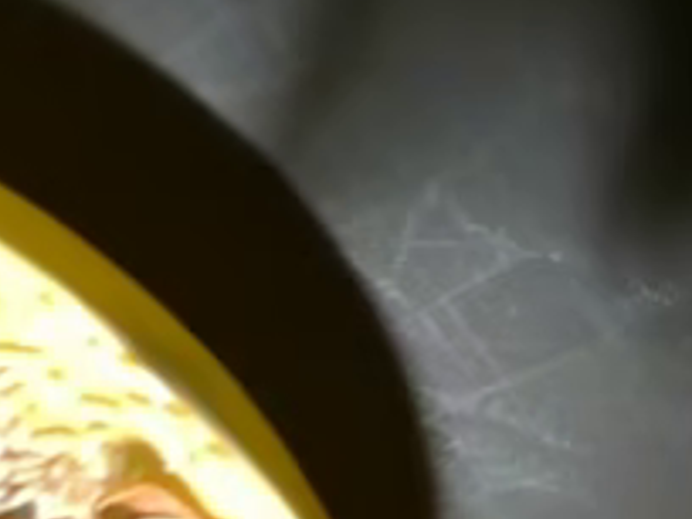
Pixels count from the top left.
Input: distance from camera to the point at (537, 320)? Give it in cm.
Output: 12.1 cm
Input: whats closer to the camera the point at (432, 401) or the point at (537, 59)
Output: the point at (537, 59)
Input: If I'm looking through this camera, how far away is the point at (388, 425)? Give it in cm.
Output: 13.0 cm
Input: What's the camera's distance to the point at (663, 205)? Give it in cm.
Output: 11.2 cm
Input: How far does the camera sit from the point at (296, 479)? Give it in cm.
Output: 12.9 cm
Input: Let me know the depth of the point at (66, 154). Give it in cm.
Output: 11.9 cm
